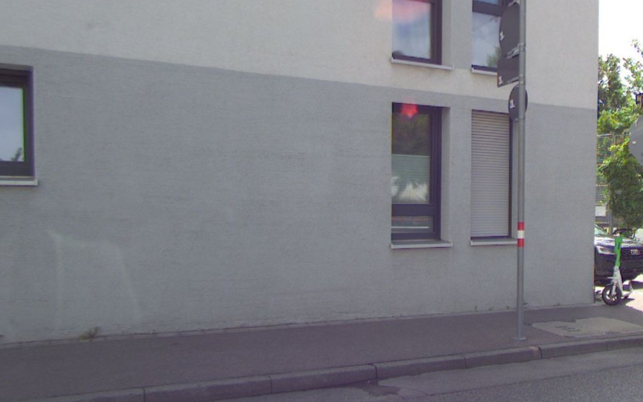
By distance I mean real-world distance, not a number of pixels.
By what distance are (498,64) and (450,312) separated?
10.2 ft

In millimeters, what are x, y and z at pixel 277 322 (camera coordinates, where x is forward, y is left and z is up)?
(7519, 483, -1374)

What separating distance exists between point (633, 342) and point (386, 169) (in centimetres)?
376

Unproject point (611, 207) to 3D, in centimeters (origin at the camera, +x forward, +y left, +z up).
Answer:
(2436, -1188, -25)

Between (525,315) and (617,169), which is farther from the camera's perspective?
(617,169)

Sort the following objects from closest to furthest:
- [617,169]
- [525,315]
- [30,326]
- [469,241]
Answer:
[30,326] < [525,315] < [469,241] < [617,169]

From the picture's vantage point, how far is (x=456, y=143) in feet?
27.7

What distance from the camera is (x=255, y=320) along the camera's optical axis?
292 inches

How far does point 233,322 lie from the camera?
7321mm

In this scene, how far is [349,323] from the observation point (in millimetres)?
7386

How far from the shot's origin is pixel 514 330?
6.82 m

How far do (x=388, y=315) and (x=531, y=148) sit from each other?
3.31m

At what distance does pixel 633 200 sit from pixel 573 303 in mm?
16748

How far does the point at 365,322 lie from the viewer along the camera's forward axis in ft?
24.5

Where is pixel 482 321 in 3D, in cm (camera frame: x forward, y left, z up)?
(748, -197, -142)

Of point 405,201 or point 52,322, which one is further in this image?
point 405,201

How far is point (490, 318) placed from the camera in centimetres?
770

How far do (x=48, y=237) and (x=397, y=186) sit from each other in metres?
4.11

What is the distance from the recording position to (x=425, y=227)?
28.0 ft

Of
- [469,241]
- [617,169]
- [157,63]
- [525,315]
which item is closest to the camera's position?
[157,63]

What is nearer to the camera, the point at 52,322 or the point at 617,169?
the point at 52,322

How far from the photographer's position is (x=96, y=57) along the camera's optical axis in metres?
6.80

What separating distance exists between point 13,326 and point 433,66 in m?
5.55
